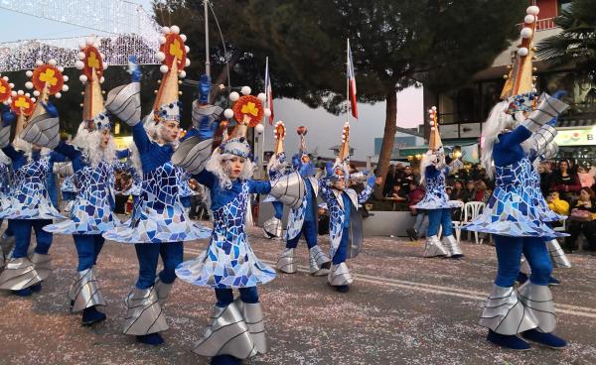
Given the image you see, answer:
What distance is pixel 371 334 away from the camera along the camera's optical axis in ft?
14.9

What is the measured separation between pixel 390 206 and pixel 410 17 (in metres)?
4.74

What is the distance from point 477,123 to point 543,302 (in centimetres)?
2036

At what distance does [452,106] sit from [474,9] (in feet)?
34.8

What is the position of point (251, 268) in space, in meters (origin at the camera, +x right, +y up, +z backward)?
(-0.31, -0.58, -3.71)

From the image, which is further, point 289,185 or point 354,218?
point 354,218

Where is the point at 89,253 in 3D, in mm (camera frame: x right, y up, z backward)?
(-1880, -642, -4961)

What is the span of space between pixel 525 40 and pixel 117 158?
3.92 meters

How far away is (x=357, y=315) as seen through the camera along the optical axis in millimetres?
5176

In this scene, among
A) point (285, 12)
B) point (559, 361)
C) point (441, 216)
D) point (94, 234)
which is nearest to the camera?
point (559, 361)

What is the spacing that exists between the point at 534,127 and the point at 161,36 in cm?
304

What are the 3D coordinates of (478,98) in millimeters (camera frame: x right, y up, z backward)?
(7676, 3573, -23375)

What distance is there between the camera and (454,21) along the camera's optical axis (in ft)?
46.3

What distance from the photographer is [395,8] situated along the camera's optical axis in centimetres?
1371

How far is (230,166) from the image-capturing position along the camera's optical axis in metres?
3.85

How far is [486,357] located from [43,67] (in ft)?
16.5

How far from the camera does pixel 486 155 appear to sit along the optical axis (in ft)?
15.3

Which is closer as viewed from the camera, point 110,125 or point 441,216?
point 110,125

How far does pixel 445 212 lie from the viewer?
946 cm

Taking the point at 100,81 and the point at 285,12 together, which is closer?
the point at 100,81

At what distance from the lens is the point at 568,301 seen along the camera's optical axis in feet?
19.1

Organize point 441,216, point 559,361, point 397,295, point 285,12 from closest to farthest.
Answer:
1. point 559,361
2. point 397,295
3. point 441,216
4. point 285,12

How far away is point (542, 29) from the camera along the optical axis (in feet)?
66.0
